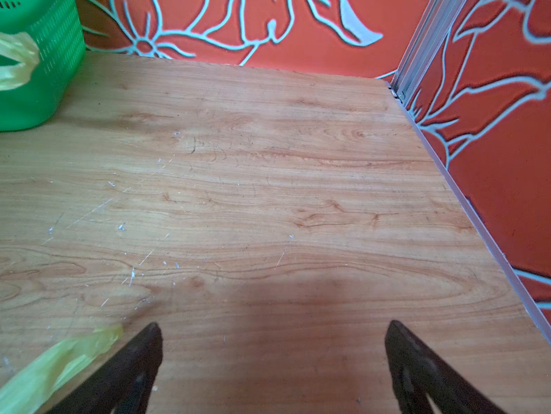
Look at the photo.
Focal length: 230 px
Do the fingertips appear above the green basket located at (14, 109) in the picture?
no
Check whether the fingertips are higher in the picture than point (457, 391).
yes
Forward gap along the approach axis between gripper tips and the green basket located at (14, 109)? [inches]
6.7 in
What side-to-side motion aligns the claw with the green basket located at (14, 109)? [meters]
0.253 m left
